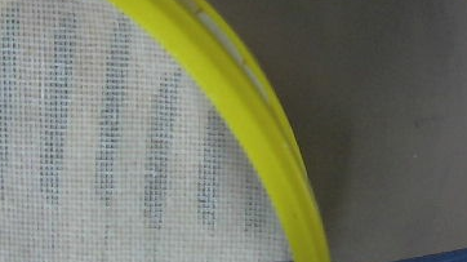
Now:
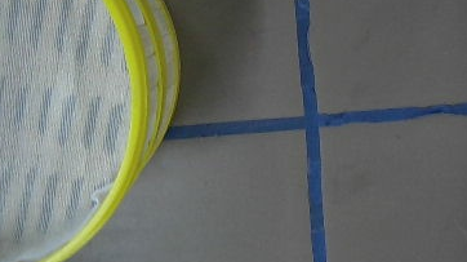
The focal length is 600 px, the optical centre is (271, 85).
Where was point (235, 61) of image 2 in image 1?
[391, 170]
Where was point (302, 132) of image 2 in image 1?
out of view
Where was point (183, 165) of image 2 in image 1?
out of view
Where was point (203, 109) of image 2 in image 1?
[344, 248]
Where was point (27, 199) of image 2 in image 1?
out of view
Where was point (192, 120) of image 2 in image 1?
out of view
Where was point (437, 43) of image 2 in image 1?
out of view
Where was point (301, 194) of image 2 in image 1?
out of view
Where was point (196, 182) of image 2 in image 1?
out of view
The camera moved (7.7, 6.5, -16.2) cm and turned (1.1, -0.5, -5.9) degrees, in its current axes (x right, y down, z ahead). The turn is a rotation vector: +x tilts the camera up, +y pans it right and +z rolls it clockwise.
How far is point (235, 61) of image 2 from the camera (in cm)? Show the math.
In image 1: (391, 170)
Lens distortion: small
Corrected for the turn = (391, 170) rotated by (-1.1, 0.5, 5.9) degrees = (387, 194)
Shift in x = 387 - 235 = 152 px
Pixels from centre = 387 - 271 = 116 px
Depth = (focal length × move right - pixels from centre × move ahead) / shift = (600 × 7.7 - 116 × (-16.2)) / 152 = (4620 - (-1879.2)) / 152 = 6499.2 / 152 = 42.8 cm
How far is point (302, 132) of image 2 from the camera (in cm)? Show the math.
In image 1: out of view, so can't triangulate
Depth by eye ≈ 43.6 cm
